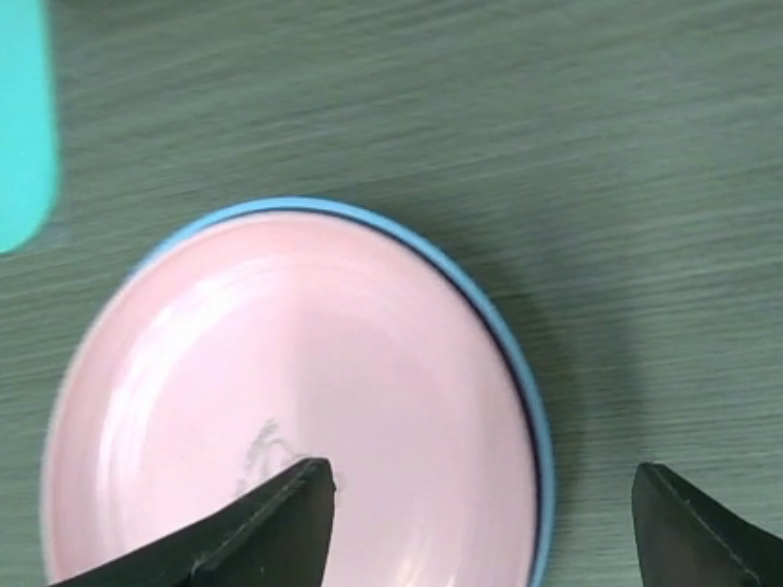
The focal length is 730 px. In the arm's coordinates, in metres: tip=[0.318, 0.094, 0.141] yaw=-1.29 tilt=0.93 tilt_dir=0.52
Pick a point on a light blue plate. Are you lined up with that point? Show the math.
Light blue plate: at (544, 477)
Where the gripper would land if lowered straight down: (585, 444)
Offset right in the picture ≈ -0.005 m
Offset up in the picture ≈ -0.008 m
Picture right, in the arm's axes = (cos(yaw), sin(yaw)) = (cos(-1.29), sin(-1.29)) = (0.277, -0.961)
Picture up, in the arm's axes = (-sin(yaw), cos(yaw)) = (0.961, 0.277)
Move = offset right × picture right + offset up × picture up = -0.005 × (0.277, -0.961) + (-0.008) × (0.961, 0.277) = (-0.009, 0.003) m
New position = tip + move = (0.318, 0.094) + (-0.009, 0.003) = (0.309, 0.097) m
Length of the move = √((-0.009)² + 0.003²) = 0.009 m
Lined up (within 0.02 m)? 0.009 < 0.02, so yes
